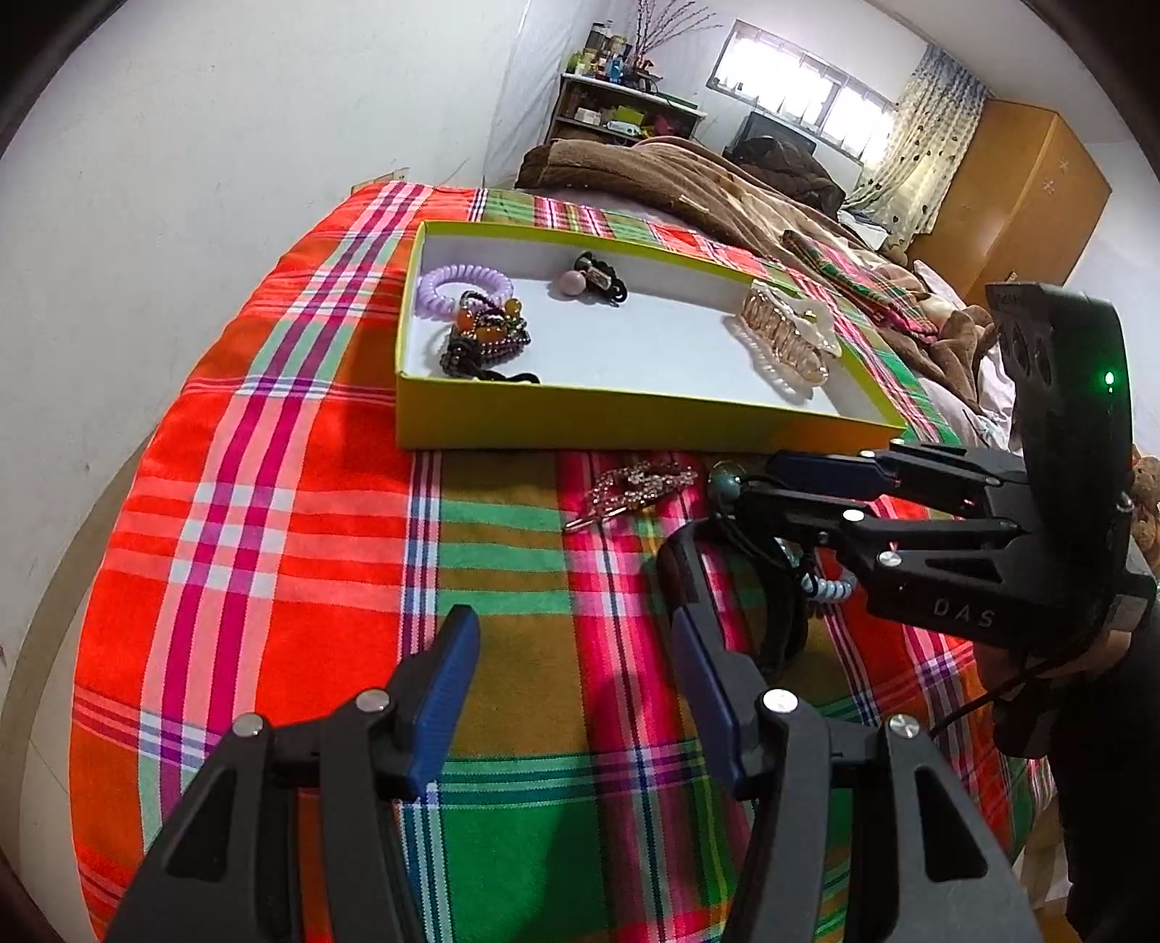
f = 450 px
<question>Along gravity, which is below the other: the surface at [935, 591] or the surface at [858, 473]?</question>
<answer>The surface at [858, 473].</answer>
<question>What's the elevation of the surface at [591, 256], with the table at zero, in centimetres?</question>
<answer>Around 2.3 centimeters.</answer>
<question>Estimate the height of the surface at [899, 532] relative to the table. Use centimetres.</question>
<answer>Around 6.1 centimeters.</answer>
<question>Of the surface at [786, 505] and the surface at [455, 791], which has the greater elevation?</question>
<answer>The surface at [786, 505].</answer>
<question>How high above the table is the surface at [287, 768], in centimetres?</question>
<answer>Around 3.6 centimeters.</answer>
